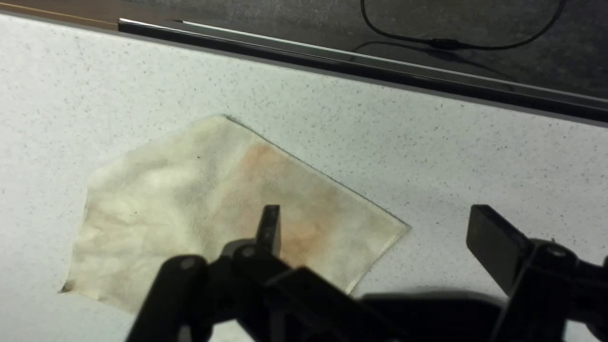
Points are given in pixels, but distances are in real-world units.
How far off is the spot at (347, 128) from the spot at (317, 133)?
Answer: Approximately 2.6 centimetres.
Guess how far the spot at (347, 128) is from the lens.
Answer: Approximately 29.3 centimetres.
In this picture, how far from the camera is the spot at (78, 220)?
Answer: Approximately 37.5 centimetres.
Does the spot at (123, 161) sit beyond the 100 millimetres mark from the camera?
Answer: Yes.
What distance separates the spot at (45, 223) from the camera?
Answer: Approximately 38.3 centimetres.
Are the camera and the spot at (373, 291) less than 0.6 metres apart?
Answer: Yes.
